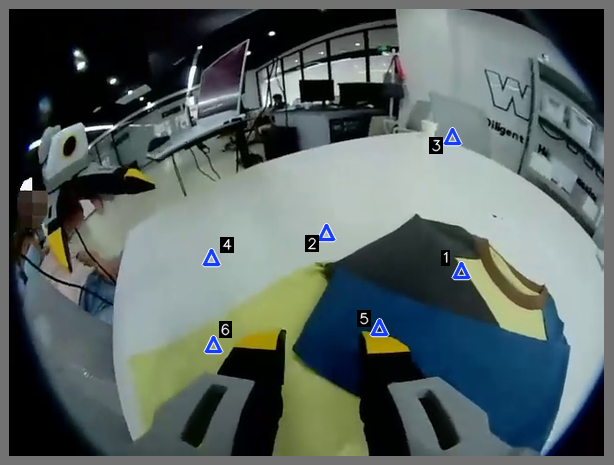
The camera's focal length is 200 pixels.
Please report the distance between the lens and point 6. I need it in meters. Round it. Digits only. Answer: 0.14
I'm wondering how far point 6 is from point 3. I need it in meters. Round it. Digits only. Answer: 1.18
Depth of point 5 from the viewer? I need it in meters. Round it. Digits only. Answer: 0.14
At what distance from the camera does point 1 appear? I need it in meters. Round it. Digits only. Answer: 0.17
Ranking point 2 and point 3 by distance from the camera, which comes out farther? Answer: point 3
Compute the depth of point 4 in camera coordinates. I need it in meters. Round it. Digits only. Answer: 0.22
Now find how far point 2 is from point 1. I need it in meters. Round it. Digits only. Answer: 0.16
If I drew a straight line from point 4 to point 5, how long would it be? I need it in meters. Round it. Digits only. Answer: 0.20
